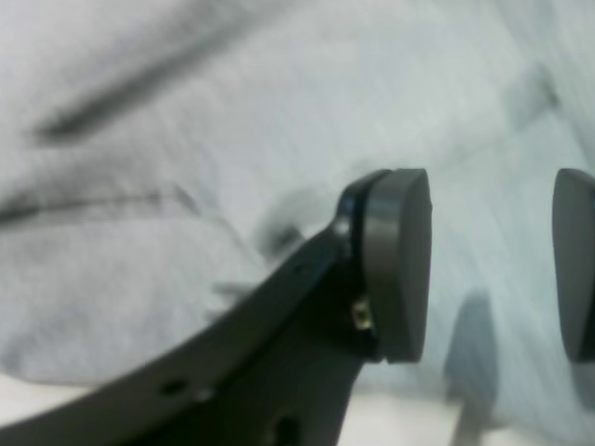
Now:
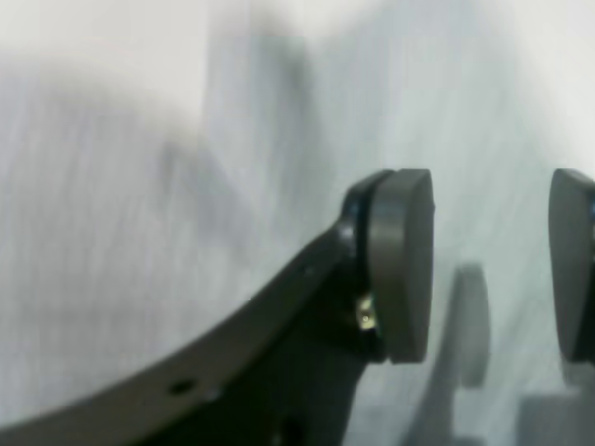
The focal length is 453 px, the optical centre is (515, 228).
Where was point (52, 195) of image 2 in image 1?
[94, 210]
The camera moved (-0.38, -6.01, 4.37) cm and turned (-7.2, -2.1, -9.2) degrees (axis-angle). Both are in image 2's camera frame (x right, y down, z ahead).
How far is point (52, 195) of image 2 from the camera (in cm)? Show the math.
Same point in image 1: (94, 210)
Lens distortion: too large to triangulate
Estimated depth ≈ 19.6 cm
